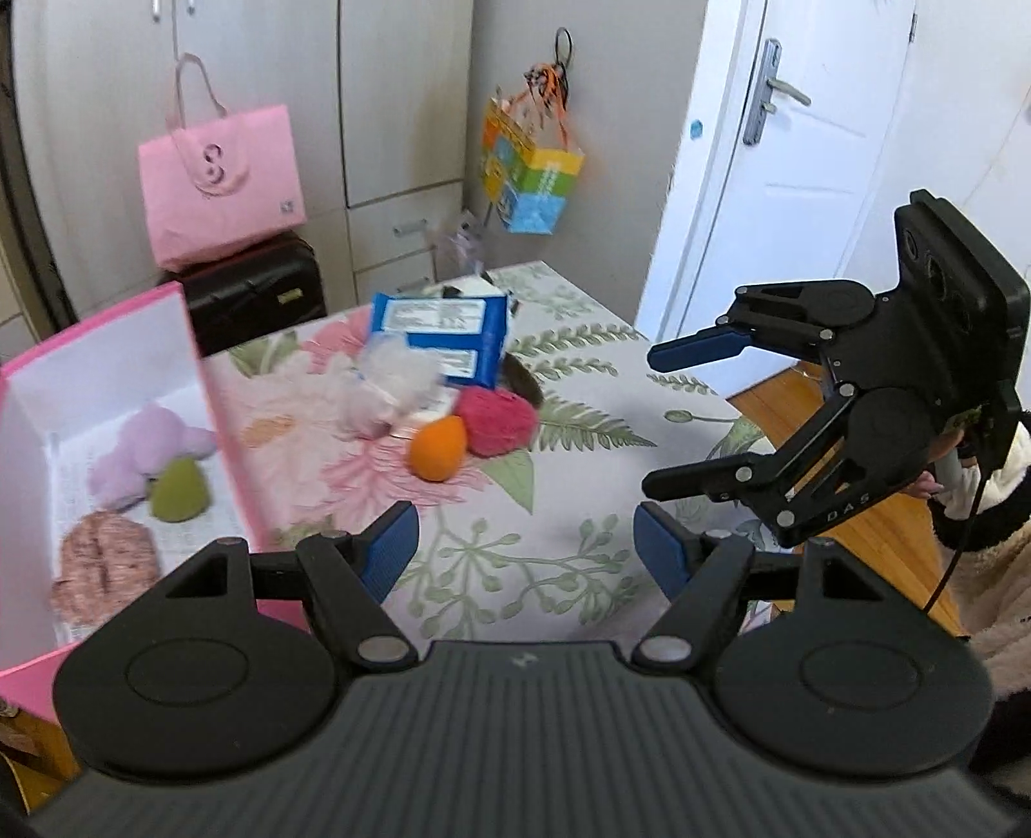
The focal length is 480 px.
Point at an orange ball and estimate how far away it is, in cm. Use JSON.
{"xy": [438, 446], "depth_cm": 33.2}
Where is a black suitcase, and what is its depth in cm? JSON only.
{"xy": [266, 289], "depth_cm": 79.5}
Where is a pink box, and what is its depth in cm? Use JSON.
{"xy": [152, 356], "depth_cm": 33.4}
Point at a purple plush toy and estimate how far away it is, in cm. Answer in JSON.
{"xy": [155, 434], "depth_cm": 29.6}
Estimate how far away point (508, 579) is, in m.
0.297
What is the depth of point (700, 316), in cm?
100.6
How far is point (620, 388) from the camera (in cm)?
44.4
